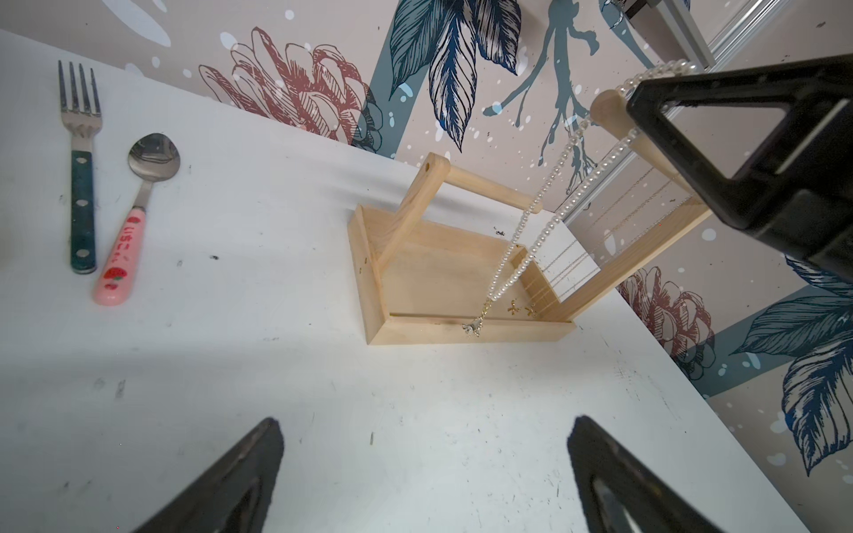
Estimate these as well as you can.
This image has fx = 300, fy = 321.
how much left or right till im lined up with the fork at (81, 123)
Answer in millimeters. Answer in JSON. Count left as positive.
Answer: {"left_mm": 306}
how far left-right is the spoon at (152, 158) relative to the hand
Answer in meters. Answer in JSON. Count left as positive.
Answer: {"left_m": 0.249}
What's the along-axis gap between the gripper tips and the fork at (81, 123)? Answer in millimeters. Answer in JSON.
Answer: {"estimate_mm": 227}
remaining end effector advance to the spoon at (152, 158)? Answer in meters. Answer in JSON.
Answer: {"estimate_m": 0.221}
